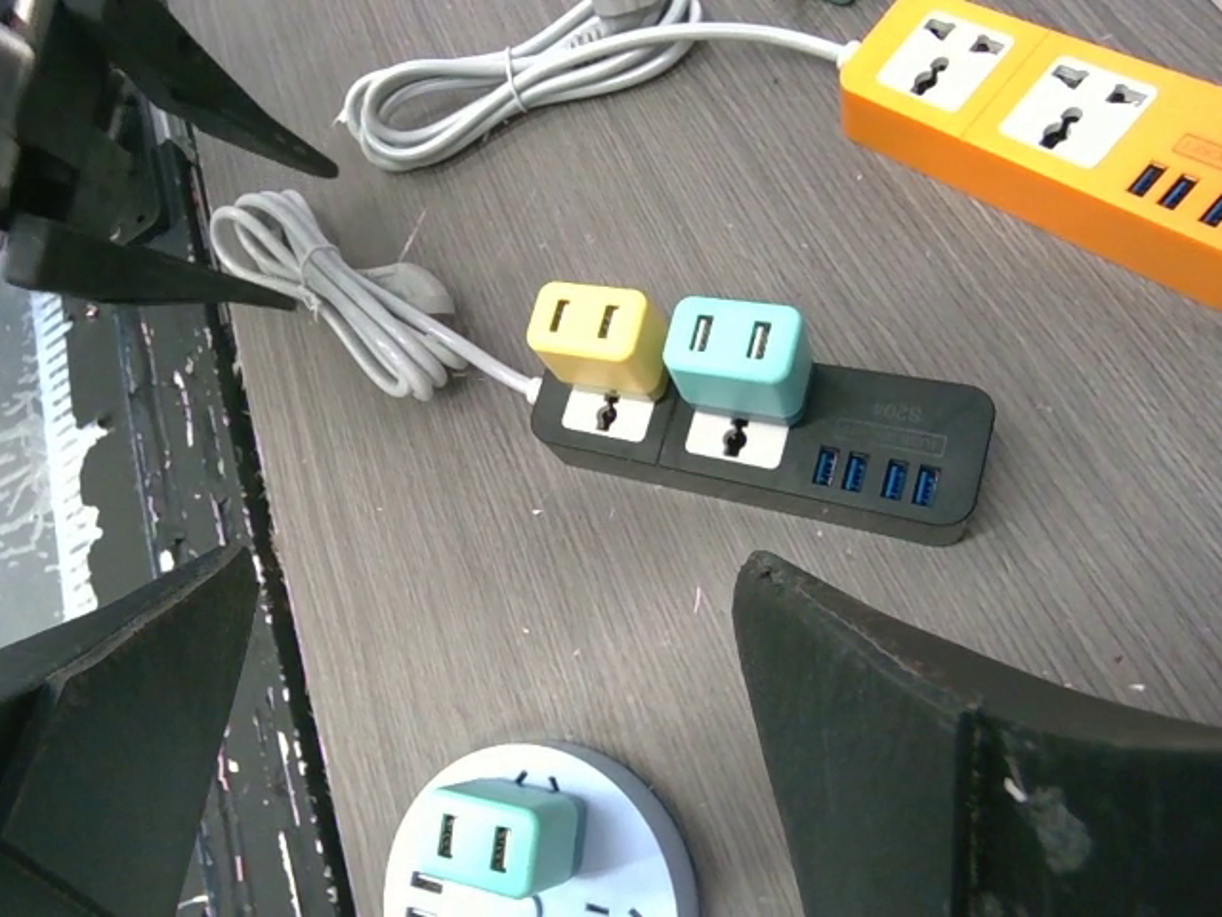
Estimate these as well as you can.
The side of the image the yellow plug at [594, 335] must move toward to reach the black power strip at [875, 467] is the right.
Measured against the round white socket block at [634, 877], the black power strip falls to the right in the image.
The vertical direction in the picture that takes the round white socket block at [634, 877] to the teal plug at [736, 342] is up.
